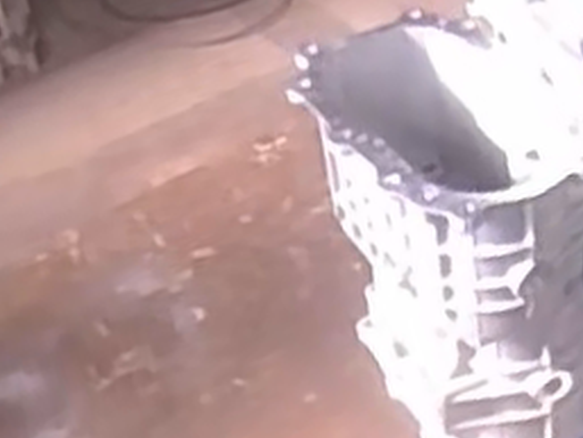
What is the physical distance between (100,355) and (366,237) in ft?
1.226

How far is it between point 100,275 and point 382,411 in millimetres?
403

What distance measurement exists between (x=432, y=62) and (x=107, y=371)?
463 mm

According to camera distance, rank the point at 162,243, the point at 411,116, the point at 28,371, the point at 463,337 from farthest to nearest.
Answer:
the point at 162,243, the point at 28,371, the point at 411,116, the point at 463,337

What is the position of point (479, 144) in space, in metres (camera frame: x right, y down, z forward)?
(0.186, -0.074, 1.358)

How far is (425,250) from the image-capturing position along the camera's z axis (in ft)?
3.744

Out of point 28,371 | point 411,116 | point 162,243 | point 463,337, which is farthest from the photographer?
point 162,243

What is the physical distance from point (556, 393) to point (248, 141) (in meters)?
0.720

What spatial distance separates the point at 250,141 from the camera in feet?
6.020

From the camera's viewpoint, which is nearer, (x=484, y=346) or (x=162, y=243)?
(x=484, y=346)

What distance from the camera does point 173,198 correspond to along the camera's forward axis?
1.758m

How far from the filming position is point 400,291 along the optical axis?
1213mm

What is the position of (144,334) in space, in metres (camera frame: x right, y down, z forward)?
(-0.156, 0.124, 1.509)

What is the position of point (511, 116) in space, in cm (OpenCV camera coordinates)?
(21.3, -9.9, 133.0)

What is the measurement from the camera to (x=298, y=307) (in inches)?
59.60

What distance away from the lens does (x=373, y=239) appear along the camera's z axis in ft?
4.044

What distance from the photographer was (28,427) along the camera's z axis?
4.658 ft

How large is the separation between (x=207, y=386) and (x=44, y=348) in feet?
0.629

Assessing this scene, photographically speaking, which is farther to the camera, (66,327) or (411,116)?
(66,327)

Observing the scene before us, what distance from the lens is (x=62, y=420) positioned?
1419 mm

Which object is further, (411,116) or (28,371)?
(28,371)

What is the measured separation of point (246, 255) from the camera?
1615mm

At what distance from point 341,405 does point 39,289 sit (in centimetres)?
39.8
